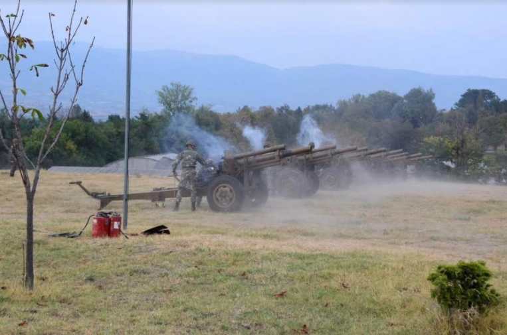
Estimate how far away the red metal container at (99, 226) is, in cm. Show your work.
Endpoints: (101, 211), (101, 237)
Real size ≈ 40.1 cm
Size in the image = 237 − 211 = 26 px
Focal length ≈ 660 px
Distance = focal length × real size / size in the image = 660 × 40.1 / 26 = 1017.9 cm
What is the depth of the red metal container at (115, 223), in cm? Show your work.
Endpoints: (116, 212), (115, 237)
Real size ≈ 38.1 cm
Size in the image = √((116 − 115)² + (237 − 212)²) = 25 px
Distance = focal length × real size / size in the image = 660 × 38.1 / 25 = 1005.8 cm
